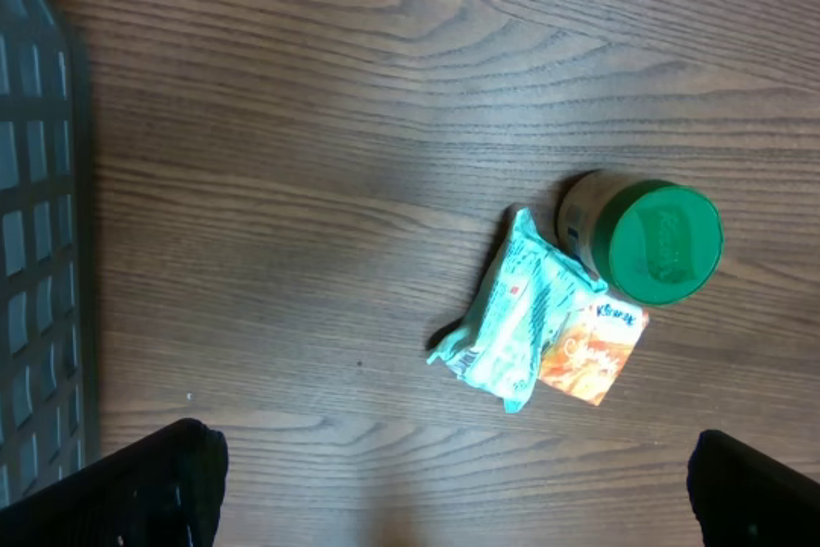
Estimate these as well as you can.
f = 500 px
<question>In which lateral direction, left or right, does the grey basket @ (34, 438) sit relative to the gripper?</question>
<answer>left</answer>
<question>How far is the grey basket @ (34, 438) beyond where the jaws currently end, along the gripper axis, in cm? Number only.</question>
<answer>10.4</answer>
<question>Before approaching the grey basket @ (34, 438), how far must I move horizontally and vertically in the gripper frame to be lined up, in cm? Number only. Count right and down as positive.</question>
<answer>-20.1, 10.1</answer>
